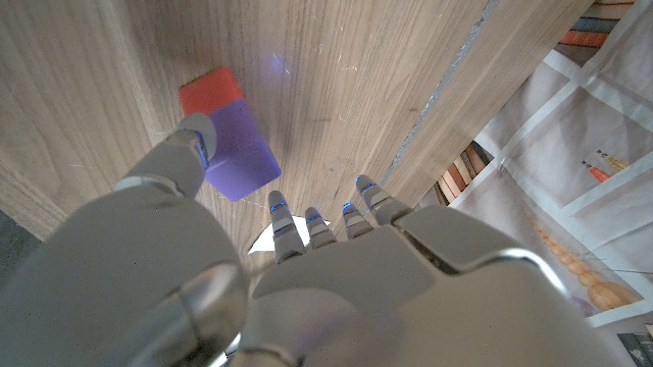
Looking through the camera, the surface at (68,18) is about 124 mm away.
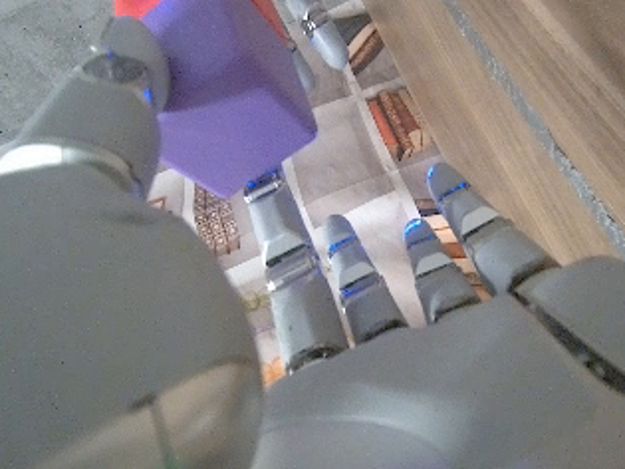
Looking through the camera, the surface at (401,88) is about 736 mm away.
